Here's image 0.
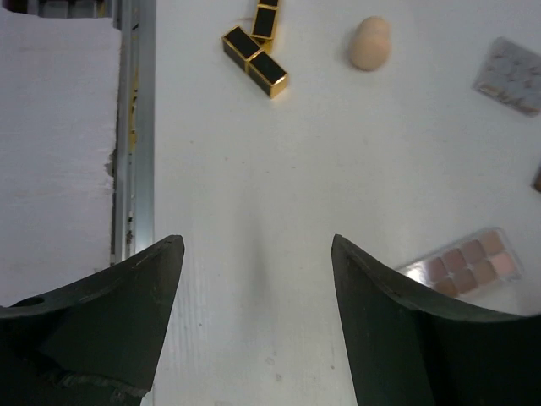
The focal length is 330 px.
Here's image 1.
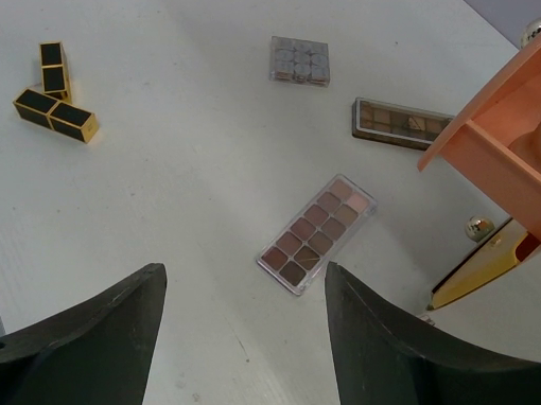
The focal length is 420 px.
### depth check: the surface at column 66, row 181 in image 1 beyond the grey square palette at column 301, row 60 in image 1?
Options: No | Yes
No

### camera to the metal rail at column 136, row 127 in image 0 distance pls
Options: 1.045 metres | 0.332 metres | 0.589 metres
0.332 metres

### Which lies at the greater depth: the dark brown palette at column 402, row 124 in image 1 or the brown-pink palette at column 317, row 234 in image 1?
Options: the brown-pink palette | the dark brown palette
the dark brown palette

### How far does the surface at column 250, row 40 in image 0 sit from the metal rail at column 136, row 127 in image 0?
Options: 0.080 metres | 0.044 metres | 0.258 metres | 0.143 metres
0.143 metres

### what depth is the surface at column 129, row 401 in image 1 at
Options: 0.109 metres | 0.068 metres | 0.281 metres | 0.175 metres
0.109 metres

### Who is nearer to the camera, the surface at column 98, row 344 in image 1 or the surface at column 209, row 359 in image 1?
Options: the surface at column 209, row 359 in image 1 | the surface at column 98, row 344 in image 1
the surface at column 98, row 344 in image 1

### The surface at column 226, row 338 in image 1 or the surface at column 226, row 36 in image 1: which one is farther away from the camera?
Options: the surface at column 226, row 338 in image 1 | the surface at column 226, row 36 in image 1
the surface at column 226, row 36 in image 1

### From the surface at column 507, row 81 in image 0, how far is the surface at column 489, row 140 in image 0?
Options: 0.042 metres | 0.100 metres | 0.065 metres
0.065 metres

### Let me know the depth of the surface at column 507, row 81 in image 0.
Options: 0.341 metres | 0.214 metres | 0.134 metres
0.341 metres

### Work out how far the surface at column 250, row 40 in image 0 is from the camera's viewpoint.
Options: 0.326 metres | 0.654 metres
0.326 metres

